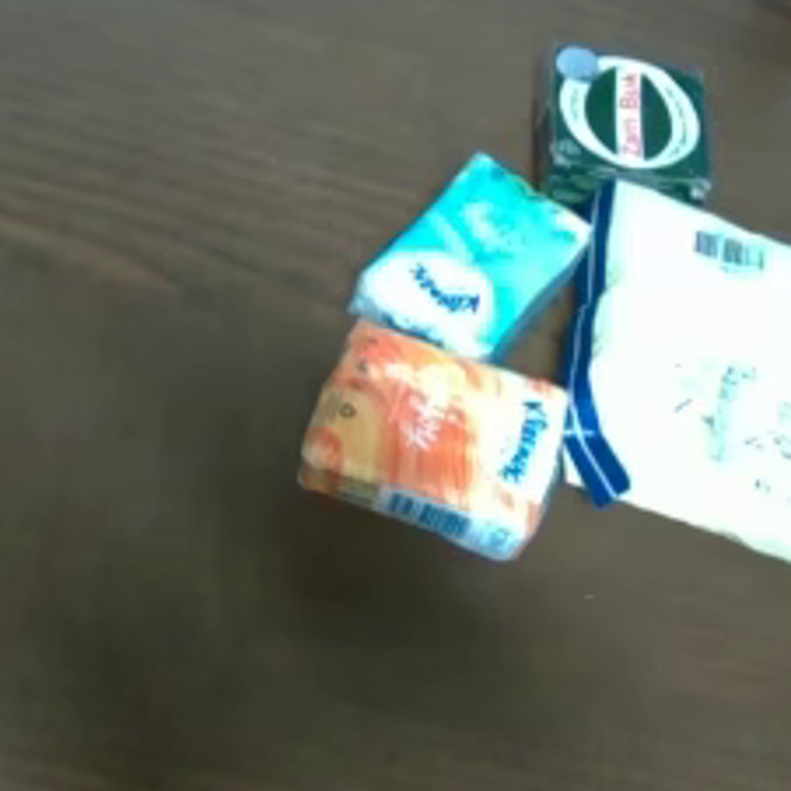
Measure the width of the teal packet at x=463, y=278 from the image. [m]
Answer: Just about 0.049 m.
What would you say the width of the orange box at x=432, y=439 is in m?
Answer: Somewhere near 0.074 m.
